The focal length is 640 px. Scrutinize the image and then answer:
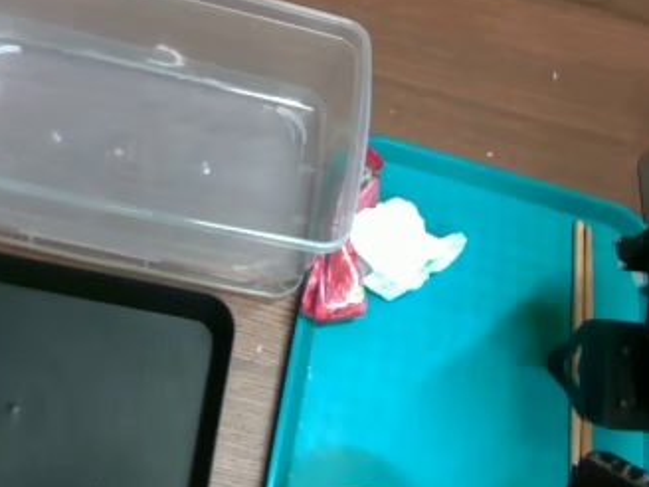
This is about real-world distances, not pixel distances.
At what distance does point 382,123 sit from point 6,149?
1.023 ft

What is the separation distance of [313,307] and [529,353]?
0.181m

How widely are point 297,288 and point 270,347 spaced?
5.0 centimetres

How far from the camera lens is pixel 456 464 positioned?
0.475 metres

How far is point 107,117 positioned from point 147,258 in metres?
0.128

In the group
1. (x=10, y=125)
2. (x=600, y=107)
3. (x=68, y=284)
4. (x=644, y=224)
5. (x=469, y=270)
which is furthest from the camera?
(x=600, y=107)

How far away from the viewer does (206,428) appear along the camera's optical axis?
43.2 centimetres

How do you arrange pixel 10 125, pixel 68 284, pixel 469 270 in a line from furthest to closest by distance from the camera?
1. pixel 469 270
2. pixel 10 125
3. pixel 68 284

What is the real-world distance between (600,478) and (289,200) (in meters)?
0.437

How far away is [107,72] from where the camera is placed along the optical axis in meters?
0.516

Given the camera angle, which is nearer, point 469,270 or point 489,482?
point 489,482

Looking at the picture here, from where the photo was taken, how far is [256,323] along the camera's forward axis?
0.475m

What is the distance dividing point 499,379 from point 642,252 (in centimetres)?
14.5

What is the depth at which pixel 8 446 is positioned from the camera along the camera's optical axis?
0.397 metres

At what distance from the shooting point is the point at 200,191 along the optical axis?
501 mm

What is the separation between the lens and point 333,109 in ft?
1.704

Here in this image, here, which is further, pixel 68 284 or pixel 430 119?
pixel 430 119

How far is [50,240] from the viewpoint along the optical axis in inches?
17.66

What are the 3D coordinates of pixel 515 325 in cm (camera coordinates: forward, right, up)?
(53.1, 15.1, -6.6)

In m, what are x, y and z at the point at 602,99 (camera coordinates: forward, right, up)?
(0.655, 0.269, 0.140)

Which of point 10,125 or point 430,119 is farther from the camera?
point 430,119

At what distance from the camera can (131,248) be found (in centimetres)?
44.9

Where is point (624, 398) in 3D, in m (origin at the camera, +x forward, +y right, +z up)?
(0.406, 0.181, -0.094)
